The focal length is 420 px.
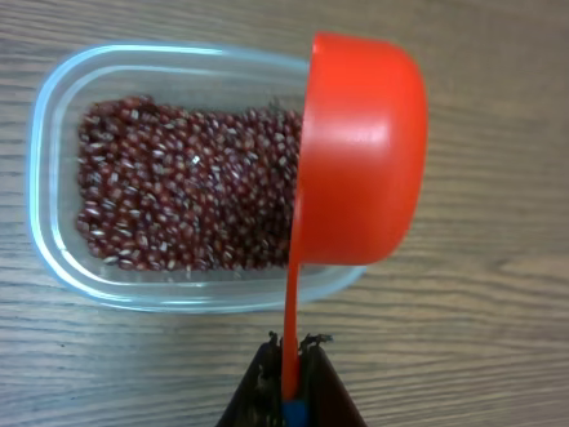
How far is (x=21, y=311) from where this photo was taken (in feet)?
0.750

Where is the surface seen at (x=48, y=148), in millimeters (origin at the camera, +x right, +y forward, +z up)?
(-95, 173, 26)

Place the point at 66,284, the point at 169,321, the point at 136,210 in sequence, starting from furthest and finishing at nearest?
the point at 169,321, the point at 136,210, the point at 66,284

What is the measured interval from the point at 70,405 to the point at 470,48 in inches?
14.18

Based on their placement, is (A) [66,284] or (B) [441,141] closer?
(A) [66,284]

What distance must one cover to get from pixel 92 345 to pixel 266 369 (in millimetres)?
194

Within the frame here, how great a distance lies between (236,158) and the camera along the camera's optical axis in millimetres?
238

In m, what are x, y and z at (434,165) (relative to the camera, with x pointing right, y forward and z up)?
(0.109, 0.302, 0.035)

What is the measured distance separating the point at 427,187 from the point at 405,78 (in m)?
0.207

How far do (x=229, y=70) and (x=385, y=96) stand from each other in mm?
115

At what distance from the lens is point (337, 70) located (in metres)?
0.104

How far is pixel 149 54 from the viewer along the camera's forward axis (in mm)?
185

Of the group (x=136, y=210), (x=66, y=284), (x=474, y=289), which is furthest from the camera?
(x=474, y=289)

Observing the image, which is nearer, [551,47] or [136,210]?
[136,210]

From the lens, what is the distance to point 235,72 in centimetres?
20.0

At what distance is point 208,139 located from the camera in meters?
0.233

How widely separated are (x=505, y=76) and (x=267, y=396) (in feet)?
1.121

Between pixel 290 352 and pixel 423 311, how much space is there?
235 millimetres

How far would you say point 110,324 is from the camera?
23.9 centimetres

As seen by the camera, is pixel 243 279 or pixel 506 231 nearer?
pixel 243 279

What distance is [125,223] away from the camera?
0.211m

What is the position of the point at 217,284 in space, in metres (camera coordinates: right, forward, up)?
(-0.030, 0.189, -0.032)

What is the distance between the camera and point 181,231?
0.736 ft
